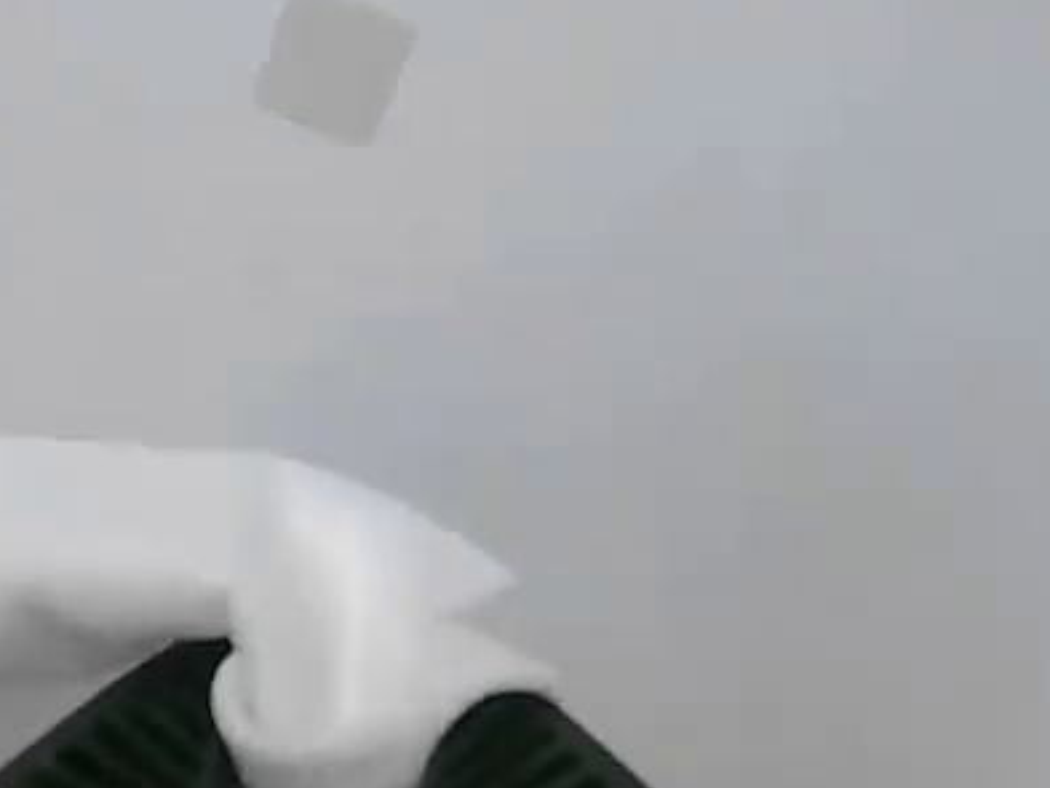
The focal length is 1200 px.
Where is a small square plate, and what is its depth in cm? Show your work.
Location: (335, 60)
Endpoints: (307, 129), (358, 0)
Span in pixels = √((358 − 307)² + (129 − 0)²) = 139 px
Real span ≈ 6.0 cm
Distance = focal length × real span / span in pixels = 1200 × 6.0 / 139 = 51.8 cm
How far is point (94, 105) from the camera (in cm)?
53.9
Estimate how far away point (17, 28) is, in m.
0.525
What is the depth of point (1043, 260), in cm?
58.5
